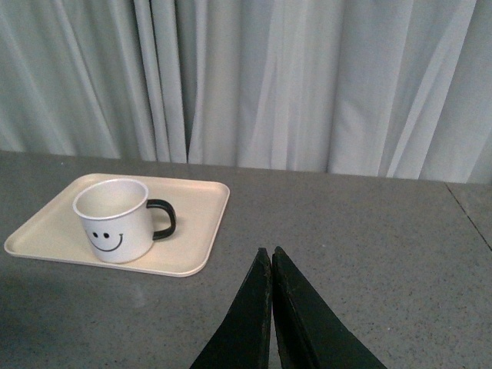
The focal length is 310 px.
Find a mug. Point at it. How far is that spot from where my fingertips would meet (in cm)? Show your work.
Where the fingertips would meet: pixel (270, 257), depth: about 10.0 cm
Mug: pixel (111, 207), depth: about 45.6 cm
Forward = object depth - fingertip depth = 45.6 - 10.0 = 35.6 cm
Right of the fingertips: about -20.9 cm
Down from the fingertips: about 0.7 cm
Distance = sqrt(forward^2 + right^2 + down^2) = sqrt(35.6^2 + (-20.9)^2 + 0.7^2) = 41.3 cm
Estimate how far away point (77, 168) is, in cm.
66.8
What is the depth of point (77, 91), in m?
0.64
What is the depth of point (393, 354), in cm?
31.7
